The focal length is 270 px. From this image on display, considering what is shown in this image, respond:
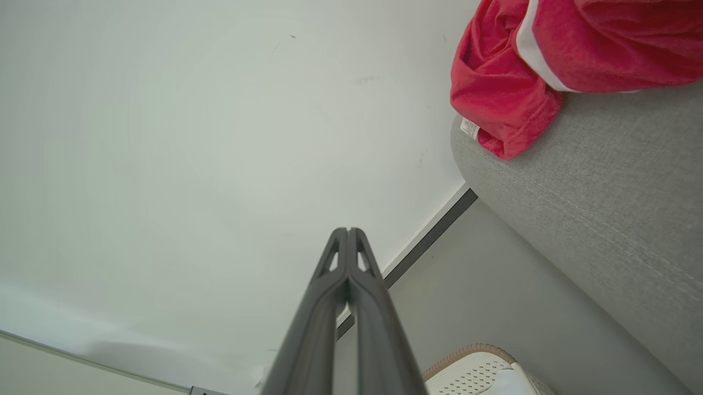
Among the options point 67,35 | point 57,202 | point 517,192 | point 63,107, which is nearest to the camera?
point 517,192

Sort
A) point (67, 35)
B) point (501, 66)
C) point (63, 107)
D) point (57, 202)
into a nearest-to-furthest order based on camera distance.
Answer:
point (501, 66), point (67, 35), point (63, 107), point (57, 202)

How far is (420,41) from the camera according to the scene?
537 mm

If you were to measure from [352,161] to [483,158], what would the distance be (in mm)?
374

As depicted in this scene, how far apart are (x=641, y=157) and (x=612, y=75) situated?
0.05 meters

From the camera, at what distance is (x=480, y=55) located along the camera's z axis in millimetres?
238

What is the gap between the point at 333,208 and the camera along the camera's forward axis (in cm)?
71.1

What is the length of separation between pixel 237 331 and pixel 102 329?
0.44m

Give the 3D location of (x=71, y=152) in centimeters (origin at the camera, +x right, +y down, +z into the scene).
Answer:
(-62.2, -14.7, 57.2)

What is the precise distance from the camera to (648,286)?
0.510 ft

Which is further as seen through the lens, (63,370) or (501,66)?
(63,370)

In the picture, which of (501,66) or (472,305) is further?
(472,305)

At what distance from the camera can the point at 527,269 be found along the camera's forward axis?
21.11 inches

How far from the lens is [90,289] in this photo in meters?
0.77

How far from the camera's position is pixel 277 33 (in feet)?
1.67

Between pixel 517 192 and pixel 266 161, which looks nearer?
pixel 517 192

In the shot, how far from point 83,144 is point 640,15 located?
859mm

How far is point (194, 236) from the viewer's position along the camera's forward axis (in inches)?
28.16

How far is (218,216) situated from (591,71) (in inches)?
28.71

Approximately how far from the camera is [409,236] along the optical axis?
78.1 centimetres

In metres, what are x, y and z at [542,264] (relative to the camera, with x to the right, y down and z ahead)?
(0.373, 0.090, 0.514)

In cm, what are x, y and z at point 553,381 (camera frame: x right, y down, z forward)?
(32.5, 26.1, 41.4)

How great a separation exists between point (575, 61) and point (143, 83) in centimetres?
68.8
